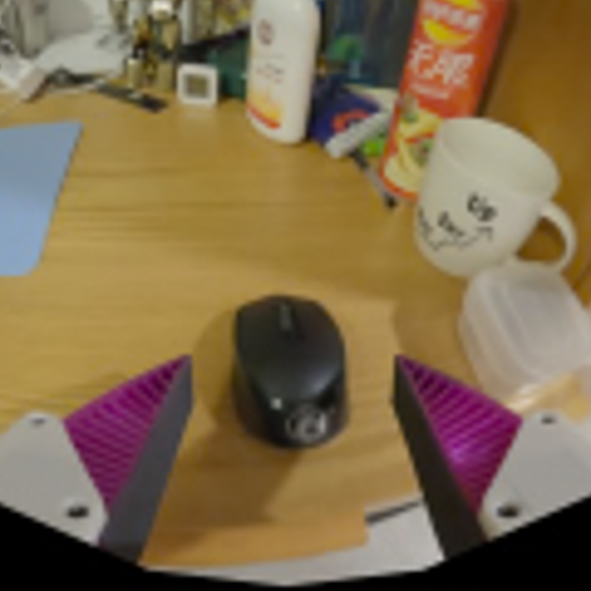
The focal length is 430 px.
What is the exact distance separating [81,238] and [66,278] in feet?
0.13

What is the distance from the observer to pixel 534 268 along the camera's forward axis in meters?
0.26

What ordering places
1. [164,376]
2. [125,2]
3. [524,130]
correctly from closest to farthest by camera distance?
[164,376] < [524,130] < [125,2]

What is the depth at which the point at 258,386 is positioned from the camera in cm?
20.9

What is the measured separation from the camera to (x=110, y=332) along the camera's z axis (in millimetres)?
253

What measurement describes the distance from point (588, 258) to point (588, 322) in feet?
0.16

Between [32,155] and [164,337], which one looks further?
[32,155]

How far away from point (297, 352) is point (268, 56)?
0.26m

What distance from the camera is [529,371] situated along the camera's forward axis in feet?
0.69

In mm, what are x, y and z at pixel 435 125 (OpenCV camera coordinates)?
(108, -124, 296)

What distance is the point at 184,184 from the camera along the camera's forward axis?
1.132ft

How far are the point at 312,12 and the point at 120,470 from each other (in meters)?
0.34

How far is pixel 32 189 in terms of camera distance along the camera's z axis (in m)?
0.32

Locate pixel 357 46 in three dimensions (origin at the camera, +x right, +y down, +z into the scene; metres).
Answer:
(0.074, -0.282, 0.433)

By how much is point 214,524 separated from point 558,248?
0.29 metres

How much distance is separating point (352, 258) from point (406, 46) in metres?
0.28

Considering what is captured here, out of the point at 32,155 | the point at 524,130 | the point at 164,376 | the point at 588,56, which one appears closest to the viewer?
the point at 164,376

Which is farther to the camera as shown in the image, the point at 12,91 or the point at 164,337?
the point at 12,91

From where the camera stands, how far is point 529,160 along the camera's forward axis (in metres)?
0.28

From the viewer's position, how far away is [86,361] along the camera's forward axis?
238 millimetres

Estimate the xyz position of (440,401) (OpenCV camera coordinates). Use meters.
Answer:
(0.045, 0.035, 0.129)

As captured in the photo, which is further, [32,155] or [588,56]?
[32,155]

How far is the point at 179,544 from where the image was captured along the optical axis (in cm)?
19.7
